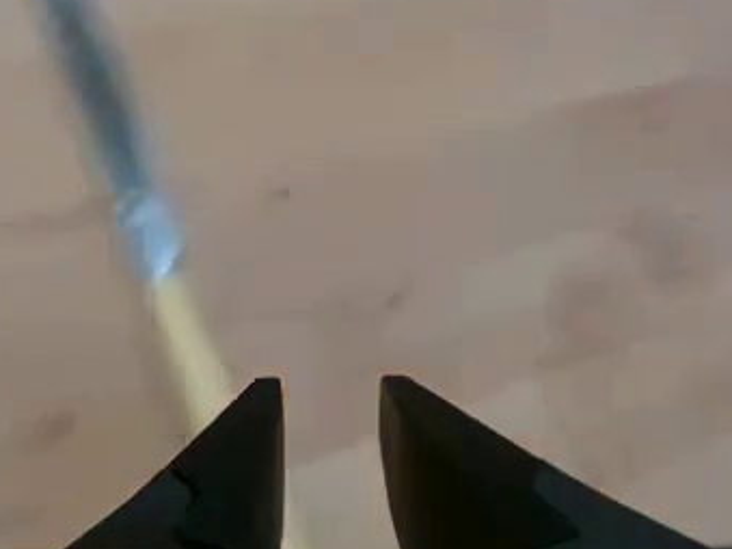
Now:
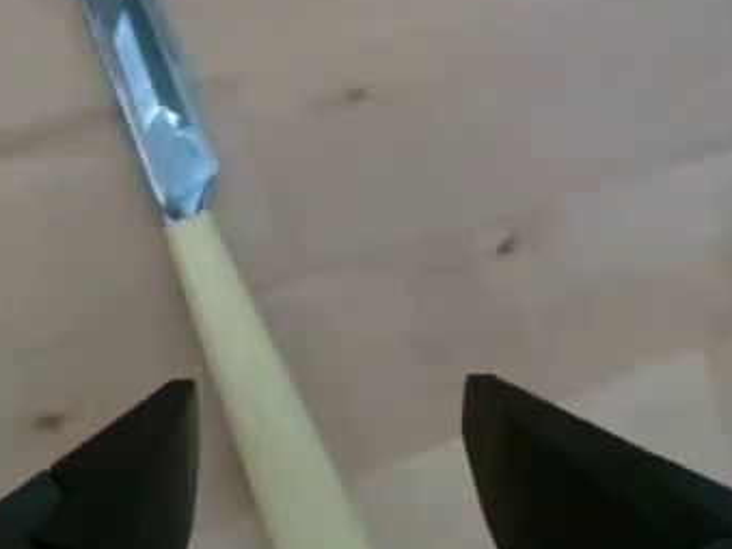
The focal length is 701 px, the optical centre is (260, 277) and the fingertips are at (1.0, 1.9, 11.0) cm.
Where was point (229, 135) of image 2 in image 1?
[189, 219]
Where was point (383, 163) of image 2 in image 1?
[300, 241]
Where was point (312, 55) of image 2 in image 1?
[249, 165]
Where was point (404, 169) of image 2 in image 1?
[316, 246]
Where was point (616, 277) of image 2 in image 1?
[471, 325]
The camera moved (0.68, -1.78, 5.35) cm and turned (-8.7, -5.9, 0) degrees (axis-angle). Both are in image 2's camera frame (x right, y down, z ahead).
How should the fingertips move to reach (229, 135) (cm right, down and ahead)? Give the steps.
Match in image 1: (189, 219)
Lens distortion: small
With the camera's turn undone = (189, 219) rotated by (8.7, 5.9, 0) degrees = (261, 110)
Parallax in x = 261 − 229 = 32 px
Pixels from centre = 261 − 260 = 1 px
Depth = (focal length × move right − pixels from centre × move ahead) ÷ parallax = (701 × 0.68 − 1 × 5.35) ÷ 32 = (476.68 − 5.35) ÷ 32 = 471.33 ÷ 32 = 14.7 cm
Right of the camera = (x − centre x) × depth ÷ focal length = (229 − 260) × 14.7 ÷ 701 = -0.7 cm
Down from the camera = (y − centre y) × depth ÷ focal length = (135 − 277) × 14.7 ÷ 701 = -3.0 cm
From the fingertips = (right, down, depth) − fingertips = (-0.7, -3.0, 14.7) − (1.0, 1.9, 11.0) = (-1.7, -4.9, 3.7) cm
If I closed now, would that point be between the fingertips? no
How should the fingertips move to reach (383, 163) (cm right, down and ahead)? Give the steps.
Match in image 1: (300, 241)
Lens distortion: small
With the camera's turn undone = (300, 241) rotated by (8.7, 5.9, 0) degrees = (375, 131)
Parallax in y = 131 − 163 = -32 px
Pixels from centre = 131 − 277 = -146 px
Depth = (focal length × move down − pixels from centre × move ahead) ÷ parallax = (701 × (-1.78) − (-146) × 5.35) ÷ (-32) = (-1247.78 − (-781.1)) ÷ (-32) = -466.68 ÷ (-32) = 14.6 cm
Right of the camera = (x − centre x) × depth ÷ focal length = (383 − 260) × 14.6 ÷ 701 = 2.6 cm
Down from the camera = (y − centre y) × depth ÷ focal length = (163 − 277) × 14.6 ÷ 701 = -2.4 cm
From the fingertips = (right, down, depth) − fingertips = (2.6, -2.4, 14.6) − (1.0, 1.9, 11.0) = (1.6, -4.3, 3.6) cm
If I closed now, would that point be between the fingertips? no
